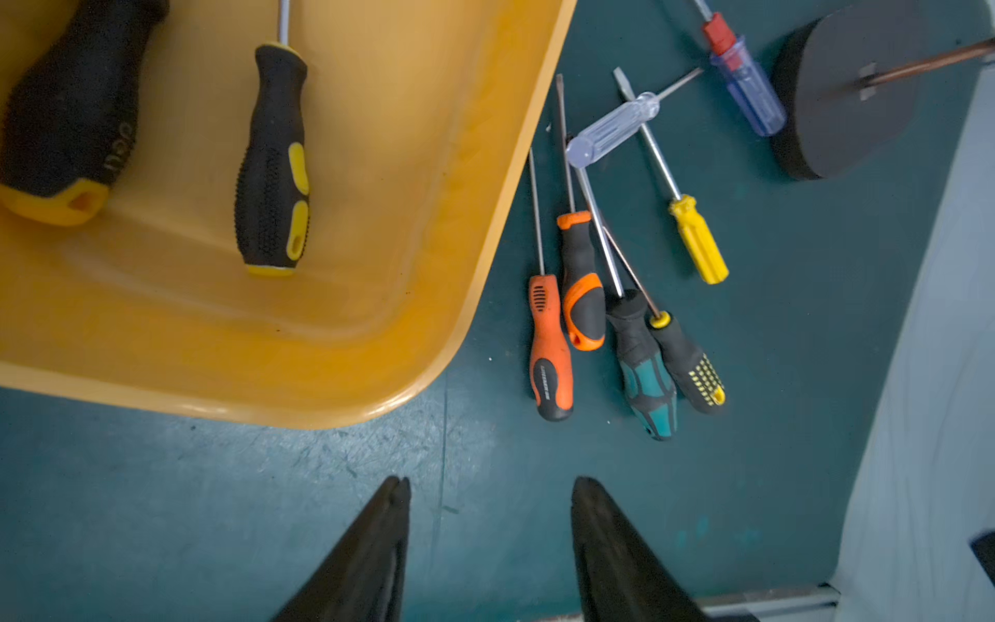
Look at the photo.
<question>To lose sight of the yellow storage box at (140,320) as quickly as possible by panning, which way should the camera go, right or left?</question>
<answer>Right.</answer>
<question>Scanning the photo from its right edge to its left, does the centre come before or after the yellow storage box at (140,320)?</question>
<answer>Before.</answer>
